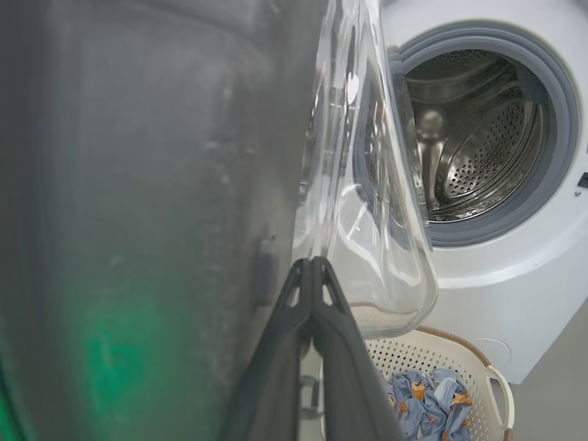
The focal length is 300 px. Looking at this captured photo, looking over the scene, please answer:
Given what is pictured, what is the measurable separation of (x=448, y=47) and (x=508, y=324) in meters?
0.473

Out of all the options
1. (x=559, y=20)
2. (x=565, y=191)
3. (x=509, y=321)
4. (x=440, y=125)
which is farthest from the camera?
(x=440, y=125)

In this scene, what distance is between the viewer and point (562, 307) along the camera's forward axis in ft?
1.521

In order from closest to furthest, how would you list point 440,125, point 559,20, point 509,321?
point 559,20 → point 509,321 → point 440,125

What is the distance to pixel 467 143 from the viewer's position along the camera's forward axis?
0.673 metres

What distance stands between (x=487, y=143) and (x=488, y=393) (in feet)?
1.707

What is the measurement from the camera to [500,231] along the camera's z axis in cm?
45.6

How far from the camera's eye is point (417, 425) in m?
0.460

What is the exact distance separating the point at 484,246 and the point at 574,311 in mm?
188

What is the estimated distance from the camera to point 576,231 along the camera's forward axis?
41.5 centimetres

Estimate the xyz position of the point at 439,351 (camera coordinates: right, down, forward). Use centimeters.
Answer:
(26.9, 24.3, 54.1)

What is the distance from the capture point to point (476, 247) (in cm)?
48.2

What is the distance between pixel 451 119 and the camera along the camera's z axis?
0.643 m

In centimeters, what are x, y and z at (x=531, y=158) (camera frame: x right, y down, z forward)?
(35.5, -9.3, 41.8)

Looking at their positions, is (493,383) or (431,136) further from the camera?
(431,136)

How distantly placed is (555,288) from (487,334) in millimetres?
144

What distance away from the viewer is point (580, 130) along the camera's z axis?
0.366 m

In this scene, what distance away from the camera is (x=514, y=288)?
0.474 meters

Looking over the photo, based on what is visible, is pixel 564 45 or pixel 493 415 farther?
pixel 493 415

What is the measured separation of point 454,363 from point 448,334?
52 millimetres

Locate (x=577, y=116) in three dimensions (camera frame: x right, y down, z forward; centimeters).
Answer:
(37.7, -13.9, 36.0)

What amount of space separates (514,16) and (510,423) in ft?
1.761
